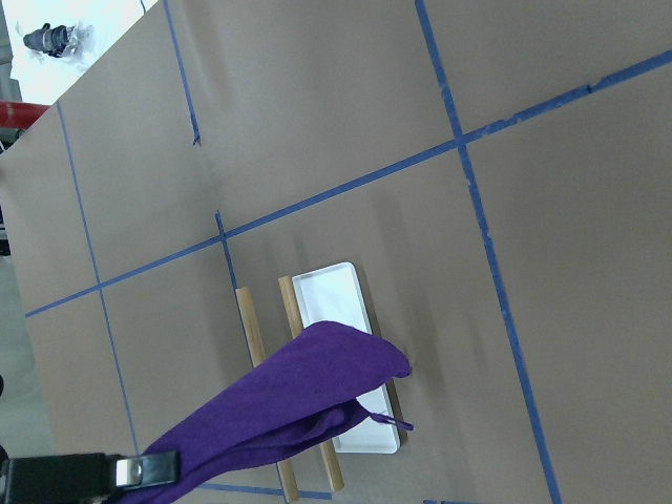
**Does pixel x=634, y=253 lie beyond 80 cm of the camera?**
no

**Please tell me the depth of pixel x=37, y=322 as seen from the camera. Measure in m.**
1.209 m

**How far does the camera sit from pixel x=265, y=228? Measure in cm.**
70.3 cm

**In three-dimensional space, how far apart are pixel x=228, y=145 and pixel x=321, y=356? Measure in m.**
0.416 m

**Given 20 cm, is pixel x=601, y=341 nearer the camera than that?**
no

